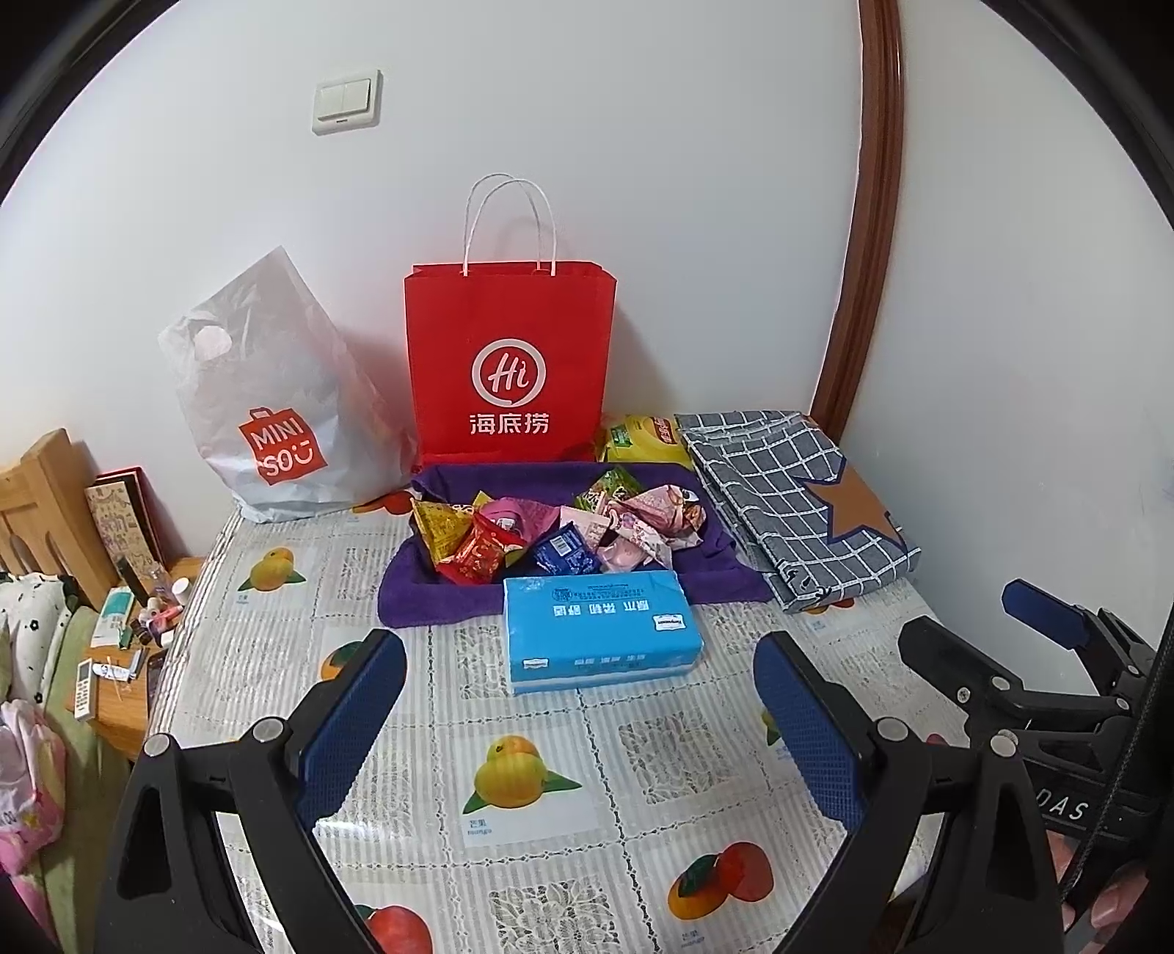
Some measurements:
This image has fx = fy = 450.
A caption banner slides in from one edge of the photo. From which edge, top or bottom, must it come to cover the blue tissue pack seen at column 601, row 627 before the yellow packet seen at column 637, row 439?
bottom
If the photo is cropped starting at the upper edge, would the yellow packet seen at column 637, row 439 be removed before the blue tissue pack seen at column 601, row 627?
yes
